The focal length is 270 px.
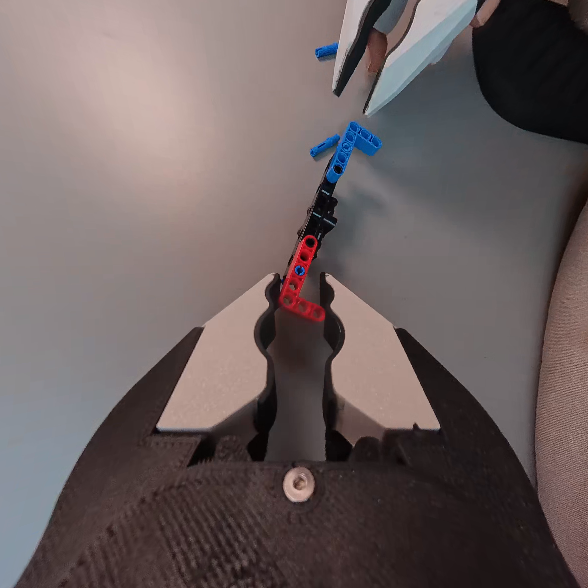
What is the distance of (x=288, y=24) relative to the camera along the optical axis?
20.4 cm

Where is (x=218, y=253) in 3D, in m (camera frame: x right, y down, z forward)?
(-0.044, -0.024, 0.160)

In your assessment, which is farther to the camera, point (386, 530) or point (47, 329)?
point (47, 329)

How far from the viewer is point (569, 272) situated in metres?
0.198

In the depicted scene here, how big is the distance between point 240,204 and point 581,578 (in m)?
0.290

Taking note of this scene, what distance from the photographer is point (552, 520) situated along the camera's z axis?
156 mm

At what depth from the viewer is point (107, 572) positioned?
0.040 metres

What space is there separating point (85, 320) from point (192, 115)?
0.137m

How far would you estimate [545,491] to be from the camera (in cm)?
16.3

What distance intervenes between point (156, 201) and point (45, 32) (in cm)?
12.1

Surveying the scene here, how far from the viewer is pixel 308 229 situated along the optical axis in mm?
145

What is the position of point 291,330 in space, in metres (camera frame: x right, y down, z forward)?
(-0.001, 0.022, 0.159)

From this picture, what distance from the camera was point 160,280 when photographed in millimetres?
151

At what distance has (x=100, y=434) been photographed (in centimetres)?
6.2

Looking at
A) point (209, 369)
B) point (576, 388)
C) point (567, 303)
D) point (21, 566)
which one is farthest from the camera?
point (567, 303)

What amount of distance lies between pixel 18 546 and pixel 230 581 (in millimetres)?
152

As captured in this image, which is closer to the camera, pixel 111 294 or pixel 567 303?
pixel 111 294

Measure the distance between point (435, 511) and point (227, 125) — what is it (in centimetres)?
20.9

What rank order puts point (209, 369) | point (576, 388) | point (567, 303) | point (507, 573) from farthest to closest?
point (567, 303)
point (576, 388)
point (209, 369)
point (507, 573)

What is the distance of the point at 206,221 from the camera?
0.162 meters

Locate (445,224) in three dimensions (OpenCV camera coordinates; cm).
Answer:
(11.1, -5.1, 19.5)

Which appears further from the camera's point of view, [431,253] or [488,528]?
[431,253]

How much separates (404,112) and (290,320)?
0.186 metres
